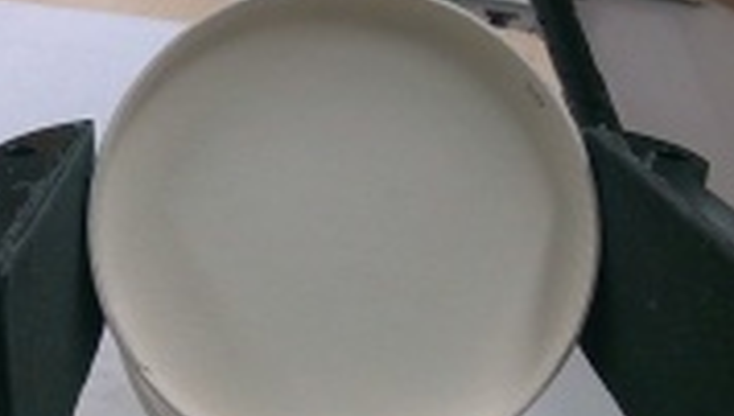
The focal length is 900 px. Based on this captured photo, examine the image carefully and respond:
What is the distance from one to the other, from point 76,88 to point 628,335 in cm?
43.0

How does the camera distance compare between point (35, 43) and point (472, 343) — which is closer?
point (472, 343)

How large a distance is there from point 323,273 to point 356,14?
2.7cm

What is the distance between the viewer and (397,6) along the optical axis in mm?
94

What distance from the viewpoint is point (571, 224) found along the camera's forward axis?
0.302 feet

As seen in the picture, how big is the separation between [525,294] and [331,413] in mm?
23

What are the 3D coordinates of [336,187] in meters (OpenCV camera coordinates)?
(-0.003, -0.002, 0.092)

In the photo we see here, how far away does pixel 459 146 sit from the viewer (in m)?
0.09

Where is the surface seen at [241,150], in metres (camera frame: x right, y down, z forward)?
(-0.013, -0.006, 0.091)

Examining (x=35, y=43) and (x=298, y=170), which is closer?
(x=298, y=170)

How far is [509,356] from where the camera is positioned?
92 millimetres

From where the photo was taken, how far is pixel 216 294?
90mm

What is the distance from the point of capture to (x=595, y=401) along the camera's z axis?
0.33m

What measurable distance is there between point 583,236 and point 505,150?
12mm

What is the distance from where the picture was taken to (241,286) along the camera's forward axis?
0.09m

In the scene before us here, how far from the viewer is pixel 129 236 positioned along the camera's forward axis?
3.51 inches

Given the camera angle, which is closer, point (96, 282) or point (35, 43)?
point (96, 282)

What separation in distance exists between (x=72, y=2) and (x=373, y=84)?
557mm

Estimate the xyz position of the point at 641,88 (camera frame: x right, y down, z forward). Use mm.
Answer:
(722, -322, 2488)

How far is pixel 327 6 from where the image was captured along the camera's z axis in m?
0.09

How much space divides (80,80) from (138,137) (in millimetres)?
423
